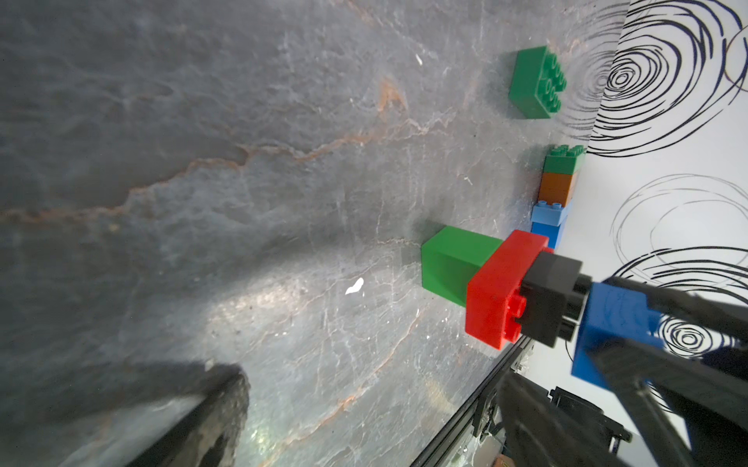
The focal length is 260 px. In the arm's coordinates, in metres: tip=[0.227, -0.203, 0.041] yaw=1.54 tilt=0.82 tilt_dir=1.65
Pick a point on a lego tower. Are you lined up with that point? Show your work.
Lego tower: pixel (501, 282)
Where the gripper would land, going straight down: (316, 336)
Gap right in the picture ≈ 0.073 m
Gap up in the picture ≈ 0.015 m
Picture right, in the arm's axes = (cos(yaw), sin(yaw)) = (cos(1.54), sin(1.54)) = (0.031, 1.000)
Picture up, in the arm's axes = (-sin(yaw), cos(yaw)) = (-1.000, 0.031)
Move = gap right * picture right + gap up * picture up = 0.073 * (0.031, 1.000) + 0.015 * (-1.000, 0.031) = (-0.013, 0.073) m
New position = tip + move = (0.227, -0.203) + (-0.013, 0.073) = (0.214, -0.130) m
Distance to move = sqrt((-0.013)^2 + 0.073^2) = 0.074 m
Lined up (within 0.02 m)? 0.074 >= 0.02, so no
